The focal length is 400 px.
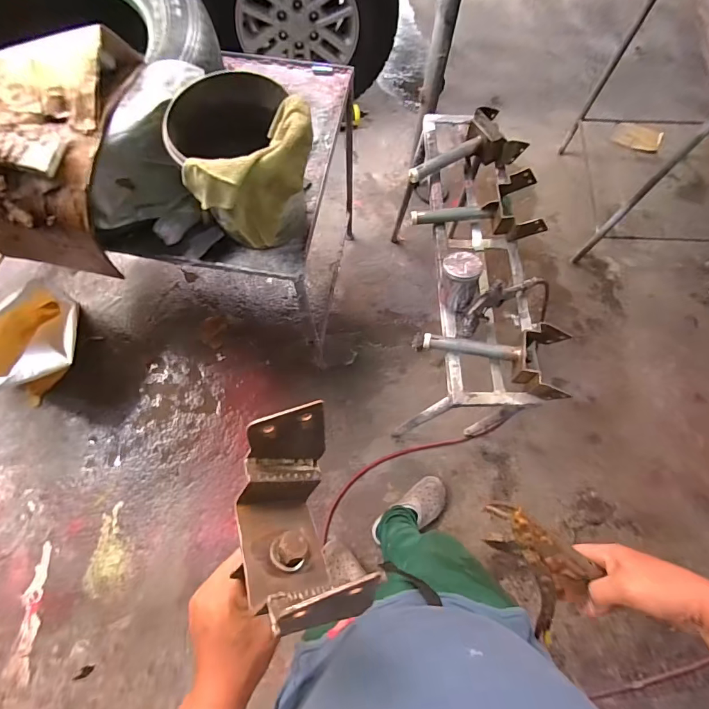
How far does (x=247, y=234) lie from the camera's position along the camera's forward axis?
0.75 metres

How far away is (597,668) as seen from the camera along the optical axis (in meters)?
1.20

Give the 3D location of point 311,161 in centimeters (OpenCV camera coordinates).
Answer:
(-9.9, -45.1, 93.0)

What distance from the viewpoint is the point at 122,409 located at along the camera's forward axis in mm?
1447

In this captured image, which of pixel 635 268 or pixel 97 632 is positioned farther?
pixel 635 268

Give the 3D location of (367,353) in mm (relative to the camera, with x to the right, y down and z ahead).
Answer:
(48, -4, 1523)

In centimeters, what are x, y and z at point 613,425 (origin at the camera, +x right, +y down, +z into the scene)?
(94.2, 25.8, 145.2)

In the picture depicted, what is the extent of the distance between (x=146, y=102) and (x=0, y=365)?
3.988 feet

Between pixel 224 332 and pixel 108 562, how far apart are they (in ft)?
2.77

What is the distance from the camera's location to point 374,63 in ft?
5.46

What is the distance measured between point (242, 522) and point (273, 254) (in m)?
0.63

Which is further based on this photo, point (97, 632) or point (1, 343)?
point (1, 343)

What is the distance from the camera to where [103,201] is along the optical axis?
71.9cm

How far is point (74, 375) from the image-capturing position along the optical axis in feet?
4.78

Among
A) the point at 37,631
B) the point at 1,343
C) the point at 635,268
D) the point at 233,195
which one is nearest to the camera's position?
the point at 233,195

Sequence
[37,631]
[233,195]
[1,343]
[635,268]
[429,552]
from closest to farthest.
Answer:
1. [233,195]
2. [429,552]
3. [37,631]
4. [1,343]
5. [635,268]

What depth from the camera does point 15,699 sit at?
45.57 inches

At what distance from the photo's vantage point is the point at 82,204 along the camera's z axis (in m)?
0.67

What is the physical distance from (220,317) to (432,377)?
0.86m

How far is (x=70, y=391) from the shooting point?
1.45 metres

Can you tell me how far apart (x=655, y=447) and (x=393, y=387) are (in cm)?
94.8

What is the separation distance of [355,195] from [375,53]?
558 mm
